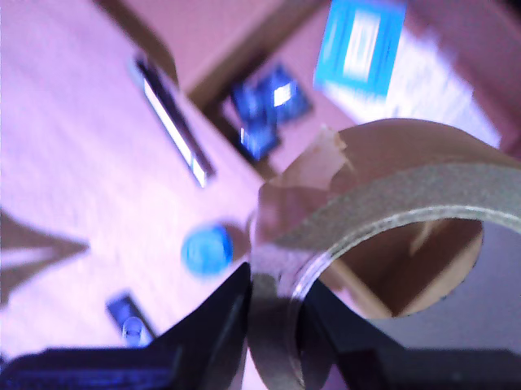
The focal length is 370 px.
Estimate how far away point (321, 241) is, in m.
0.097
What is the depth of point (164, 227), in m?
0.304
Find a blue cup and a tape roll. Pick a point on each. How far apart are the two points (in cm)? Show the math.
Blue cup: at (205, 248), depth ~ 26.3 cm
Tape roll: at (383, 220), depth ~ 9.3 cm
Offset in the image plane ~ 7.9 cm
Depth offset = 26.3 - 9.3 = 17.0 cm
Total distance = sqrt(offset in the image plane**2 + depth offset**2) = sqrt(7.9**2 + 17.0**2) = 18.7 cm
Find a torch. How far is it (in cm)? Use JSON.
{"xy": [172, 122], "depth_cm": 29.7}
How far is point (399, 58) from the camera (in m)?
0.319
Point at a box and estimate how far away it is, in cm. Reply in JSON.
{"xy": [245, 49], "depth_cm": 26.7}
